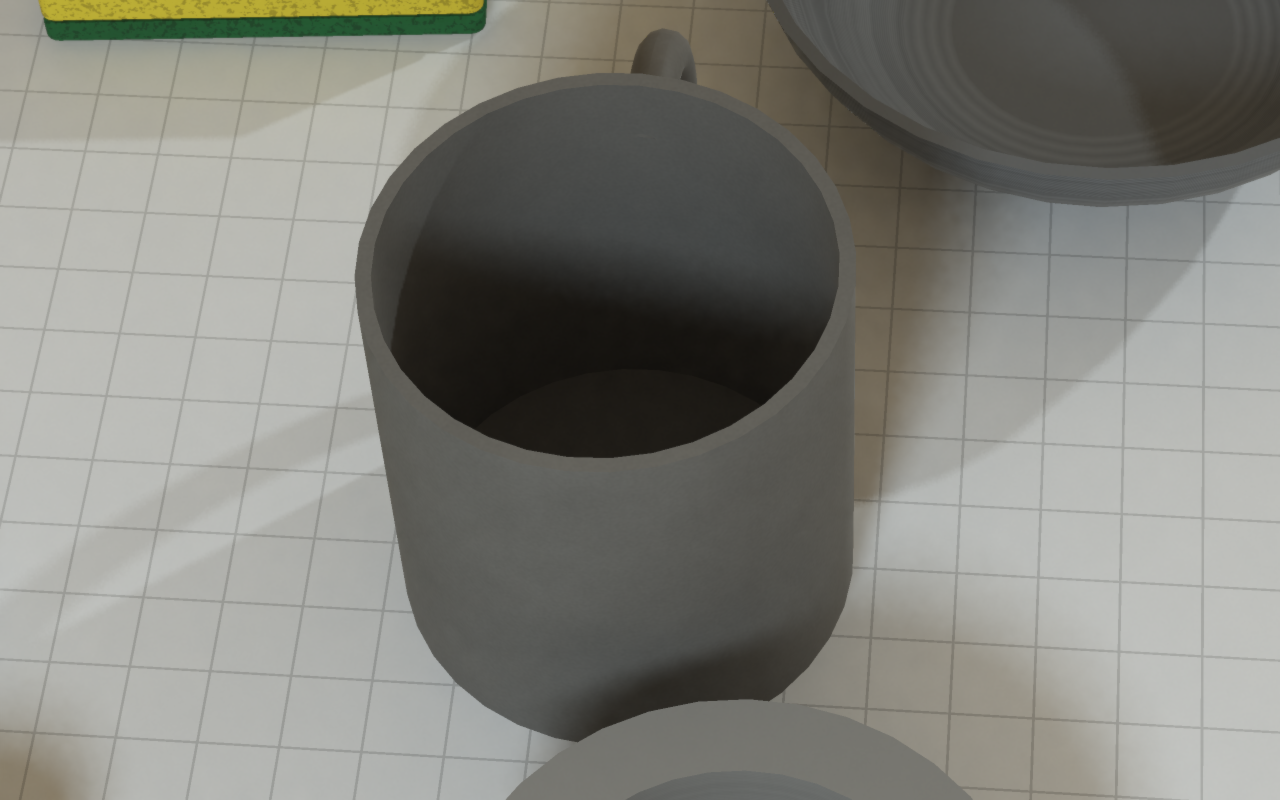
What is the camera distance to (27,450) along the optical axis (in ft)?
2.531

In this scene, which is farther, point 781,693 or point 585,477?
point 781,693

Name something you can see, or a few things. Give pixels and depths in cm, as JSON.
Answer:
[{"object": "mug", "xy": [614, 341], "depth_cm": 76.4}]

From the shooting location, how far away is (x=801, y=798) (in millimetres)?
669

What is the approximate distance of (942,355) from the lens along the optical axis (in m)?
0.776

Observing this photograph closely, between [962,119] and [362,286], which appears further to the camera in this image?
[962,119]

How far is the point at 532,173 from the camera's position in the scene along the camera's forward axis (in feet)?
2.343

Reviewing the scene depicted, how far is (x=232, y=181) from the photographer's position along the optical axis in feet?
2.661

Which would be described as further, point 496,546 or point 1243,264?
point 1243,264

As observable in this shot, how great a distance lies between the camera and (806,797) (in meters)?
0.668

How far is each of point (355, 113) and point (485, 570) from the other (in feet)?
0.557

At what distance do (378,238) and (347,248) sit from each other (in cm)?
12.0

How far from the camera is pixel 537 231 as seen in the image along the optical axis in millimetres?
729

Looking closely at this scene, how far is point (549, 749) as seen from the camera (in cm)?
72.5

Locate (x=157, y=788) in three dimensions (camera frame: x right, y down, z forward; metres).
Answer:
(-0.095, 0.076, 0.723)

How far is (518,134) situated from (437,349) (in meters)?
0.053

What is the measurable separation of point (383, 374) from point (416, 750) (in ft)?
0.321

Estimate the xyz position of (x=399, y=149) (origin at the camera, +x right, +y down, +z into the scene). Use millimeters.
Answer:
(-53, -55, 814)
